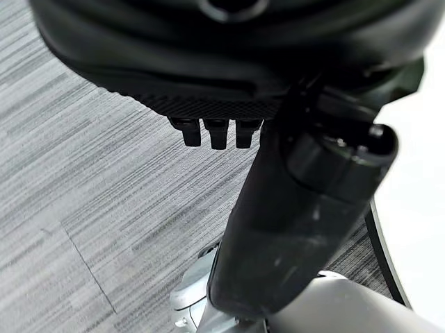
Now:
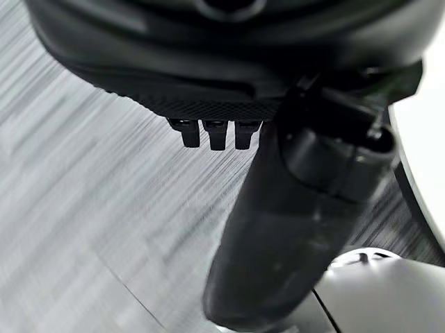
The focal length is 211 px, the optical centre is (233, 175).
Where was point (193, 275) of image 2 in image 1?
[161, 269]
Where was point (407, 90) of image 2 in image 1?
on the gripper
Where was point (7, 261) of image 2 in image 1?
out of view
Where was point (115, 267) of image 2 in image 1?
[84, 249]
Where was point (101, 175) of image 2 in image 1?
[86, 156]
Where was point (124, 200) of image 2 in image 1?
[105, 184]
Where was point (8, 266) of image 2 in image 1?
out of view
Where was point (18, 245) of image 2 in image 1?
out of view
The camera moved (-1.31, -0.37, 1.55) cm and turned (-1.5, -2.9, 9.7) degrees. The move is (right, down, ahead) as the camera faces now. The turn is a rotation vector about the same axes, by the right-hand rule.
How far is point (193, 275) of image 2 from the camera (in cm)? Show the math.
Match in image 1: (161, 269)
Lens distortion: small
Without the rotation = (161, 269) rotated by (1.5, 2.9, -9.7) degrees = (189, 271)
Parallax in x = 189 - 193 = -4 px, too small to triangulate
Depth ~ 59.6 cm
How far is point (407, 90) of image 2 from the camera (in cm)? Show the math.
Match in image 1: it moves with the camera, so can't triangulate
Depth ~ 5.9 cm
